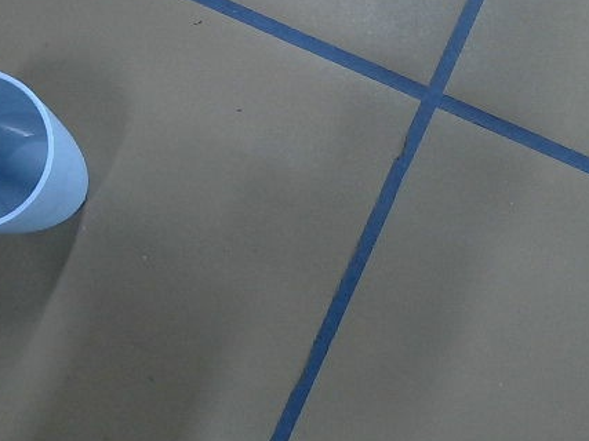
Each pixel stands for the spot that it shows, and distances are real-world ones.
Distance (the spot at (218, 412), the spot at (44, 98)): 22.6 cm.
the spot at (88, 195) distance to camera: 39.7 cm.
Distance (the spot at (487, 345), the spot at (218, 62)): 24.5 cm.
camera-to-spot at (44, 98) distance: 40.2 cm.
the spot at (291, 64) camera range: 41.0 cm.
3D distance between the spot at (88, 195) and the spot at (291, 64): 15.4 cm.
